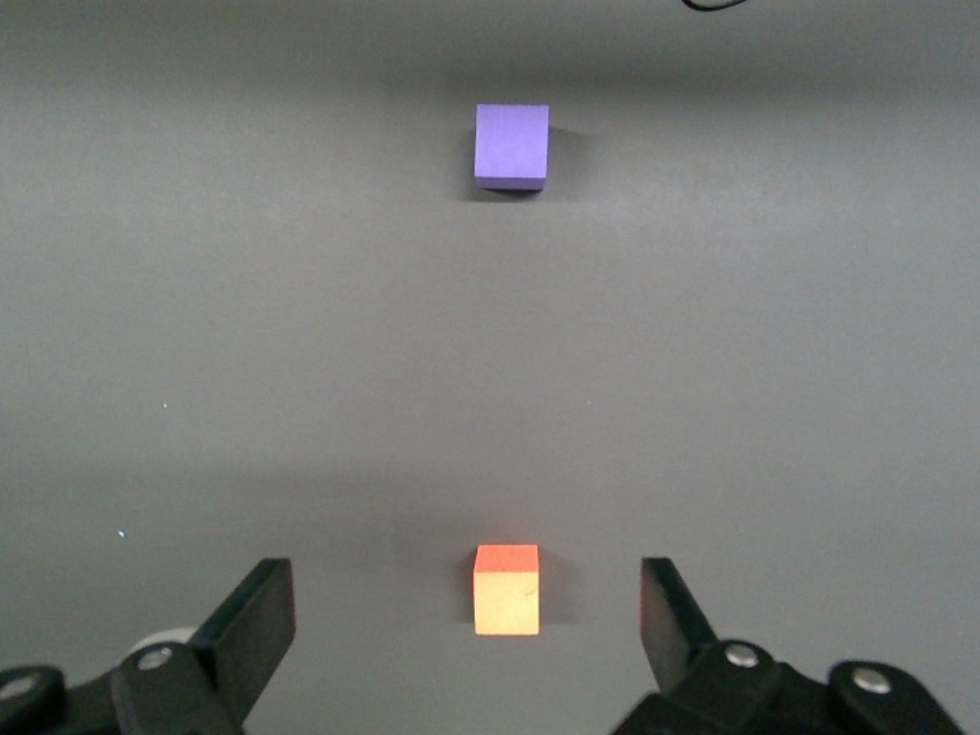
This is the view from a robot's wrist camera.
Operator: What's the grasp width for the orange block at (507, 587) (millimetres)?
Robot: 63 mm
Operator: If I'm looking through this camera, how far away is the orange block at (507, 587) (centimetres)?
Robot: 55.4 cm
